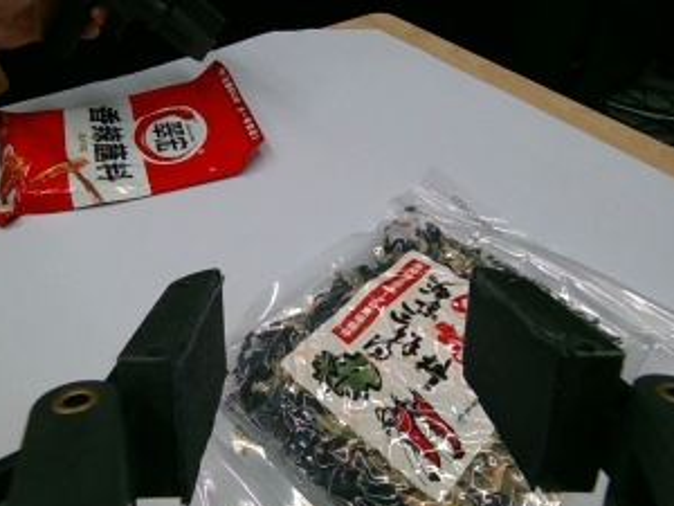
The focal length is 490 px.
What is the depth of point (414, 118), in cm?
44.6
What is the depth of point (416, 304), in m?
0.278
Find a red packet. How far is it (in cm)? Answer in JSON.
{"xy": [174, 140], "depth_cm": 42.5}
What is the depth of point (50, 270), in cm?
32.7
